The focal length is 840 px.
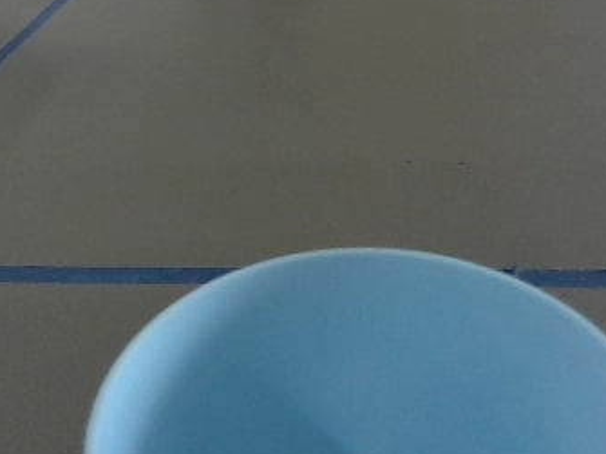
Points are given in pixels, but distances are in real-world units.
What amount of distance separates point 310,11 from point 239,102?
0.484 ft

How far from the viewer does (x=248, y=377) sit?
5.88 inches

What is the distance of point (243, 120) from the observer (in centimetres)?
40.4

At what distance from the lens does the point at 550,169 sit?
0.350m

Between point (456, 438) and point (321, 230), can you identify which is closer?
point (456, 438)

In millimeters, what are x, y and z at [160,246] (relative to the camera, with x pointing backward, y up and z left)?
(-312, -7, 53)

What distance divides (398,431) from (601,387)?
0.145 feet

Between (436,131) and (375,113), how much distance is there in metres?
0.035

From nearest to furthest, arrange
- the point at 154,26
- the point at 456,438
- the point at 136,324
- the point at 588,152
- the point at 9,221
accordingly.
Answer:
the point at 456,438, the point at 136,324, the point at 9,221, the point at 588,152, the point at 154,26

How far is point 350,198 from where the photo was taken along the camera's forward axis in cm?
33.7

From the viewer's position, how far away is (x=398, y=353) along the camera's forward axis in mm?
154

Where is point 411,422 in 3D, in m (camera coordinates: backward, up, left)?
(-0.161, -0.036, -0.020)

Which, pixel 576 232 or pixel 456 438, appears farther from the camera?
pixel 576 232

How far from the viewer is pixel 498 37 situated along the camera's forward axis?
0.485m

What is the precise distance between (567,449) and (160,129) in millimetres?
294

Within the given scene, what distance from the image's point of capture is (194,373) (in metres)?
0.142

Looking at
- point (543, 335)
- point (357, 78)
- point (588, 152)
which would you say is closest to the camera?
point (543, 335)

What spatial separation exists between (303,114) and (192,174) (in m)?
0.074

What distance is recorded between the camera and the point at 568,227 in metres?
0.313

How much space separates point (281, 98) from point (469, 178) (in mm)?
118

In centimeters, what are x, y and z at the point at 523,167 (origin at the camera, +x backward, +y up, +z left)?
(-35.3, 2.5, -9.1)

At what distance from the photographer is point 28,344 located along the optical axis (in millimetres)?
267

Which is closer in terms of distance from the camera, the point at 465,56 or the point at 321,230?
the point at 321,230
